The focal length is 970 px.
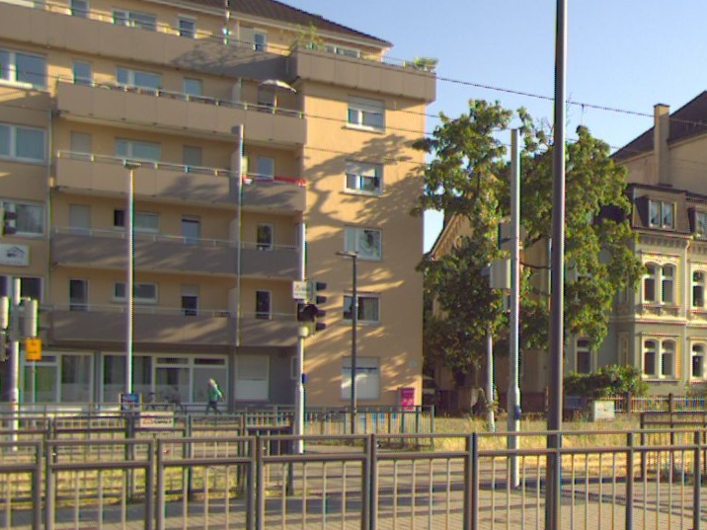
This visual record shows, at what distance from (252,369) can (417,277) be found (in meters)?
8.25

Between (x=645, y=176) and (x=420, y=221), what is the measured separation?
74.7 feet

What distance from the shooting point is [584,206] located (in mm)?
40537

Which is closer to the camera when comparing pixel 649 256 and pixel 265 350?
pixel 265 350

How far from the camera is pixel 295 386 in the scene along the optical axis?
1667 inches

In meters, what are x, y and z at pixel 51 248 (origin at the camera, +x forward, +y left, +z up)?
(39.21, 10.93, 0.46)

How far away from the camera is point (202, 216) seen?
42865 mm

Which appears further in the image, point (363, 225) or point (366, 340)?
point (363, 225)

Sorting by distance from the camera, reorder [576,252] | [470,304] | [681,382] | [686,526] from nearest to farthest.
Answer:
[686,526]
[470,304]
[576,252]
[681,382]

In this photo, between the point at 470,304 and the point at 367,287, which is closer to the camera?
the point at 470,304

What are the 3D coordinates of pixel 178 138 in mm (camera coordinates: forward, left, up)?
(42883, 6978, 4896)

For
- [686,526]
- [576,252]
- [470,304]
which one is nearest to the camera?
[686,526]

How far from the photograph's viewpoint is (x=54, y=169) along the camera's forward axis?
39480 mm

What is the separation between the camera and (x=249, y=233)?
43.4 metres

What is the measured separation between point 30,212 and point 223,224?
723cm

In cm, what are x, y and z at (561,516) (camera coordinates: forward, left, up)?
(889, -194, -228)

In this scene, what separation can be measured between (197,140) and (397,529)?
119 feet

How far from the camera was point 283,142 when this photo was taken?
4431cm

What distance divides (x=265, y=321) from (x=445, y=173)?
10.9 m

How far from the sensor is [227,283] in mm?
42252

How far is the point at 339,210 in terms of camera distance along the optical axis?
143 feet

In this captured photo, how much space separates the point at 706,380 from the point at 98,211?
1272 inches

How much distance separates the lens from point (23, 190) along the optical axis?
1598 inches
